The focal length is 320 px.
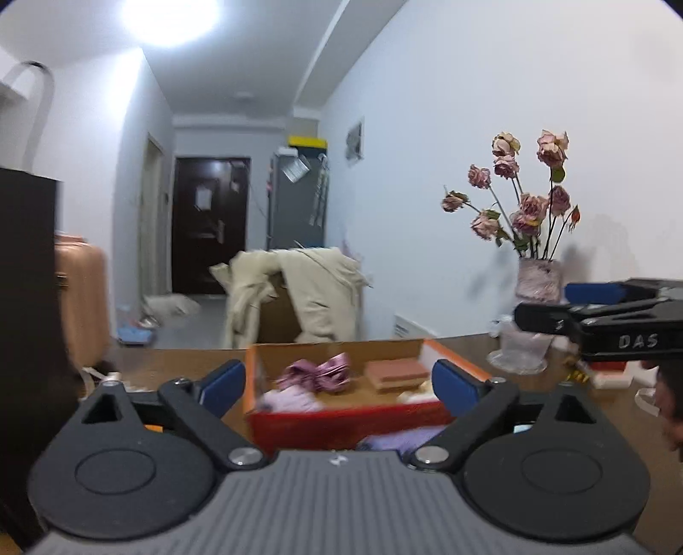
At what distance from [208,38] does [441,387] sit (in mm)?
3060

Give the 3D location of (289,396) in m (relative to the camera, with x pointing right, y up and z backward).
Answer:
(-0.065, -0.142, -0.385)

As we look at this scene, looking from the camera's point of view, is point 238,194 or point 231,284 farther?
point 238,194

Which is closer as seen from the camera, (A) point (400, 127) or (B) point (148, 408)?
(B) point (148, 408)

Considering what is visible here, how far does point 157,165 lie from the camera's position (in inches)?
133.23

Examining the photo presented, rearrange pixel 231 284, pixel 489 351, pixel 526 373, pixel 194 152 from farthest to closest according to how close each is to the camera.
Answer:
pixel 194 152, pixel 231 284, pixel 489 351, pixel 526 373

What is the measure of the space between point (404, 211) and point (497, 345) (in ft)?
3.359

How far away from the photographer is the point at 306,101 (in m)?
3.214

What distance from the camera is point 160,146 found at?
326.2 centimetres

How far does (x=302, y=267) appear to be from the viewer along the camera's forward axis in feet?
3.979

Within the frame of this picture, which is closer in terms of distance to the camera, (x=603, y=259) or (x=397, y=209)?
(x=603, y=259)

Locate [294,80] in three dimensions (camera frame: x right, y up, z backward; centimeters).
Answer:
(-50.3, 221.3, -292.8)

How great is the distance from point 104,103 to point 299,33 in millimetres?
1798

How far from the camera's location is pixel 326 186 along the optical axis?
3.056 m

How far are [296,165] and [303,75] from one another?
3.357 ft

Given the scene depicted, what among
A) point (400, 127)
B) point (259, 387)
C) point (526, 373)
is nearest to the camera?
point (259, 387)

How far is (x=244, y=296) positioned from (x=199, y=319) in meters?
2.602

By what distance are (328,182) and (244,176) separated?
1926mm

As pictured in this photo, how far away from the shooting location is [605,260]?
23.15 inches

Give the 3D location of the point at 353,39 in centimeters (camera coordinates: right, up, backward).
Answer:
(9.8, 188.9, -192.7)

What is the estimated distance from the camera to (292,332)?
1197 mm

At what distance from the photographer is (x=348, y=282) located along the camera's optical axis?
1.231 m

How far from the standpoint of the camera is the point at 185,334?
2.829 m
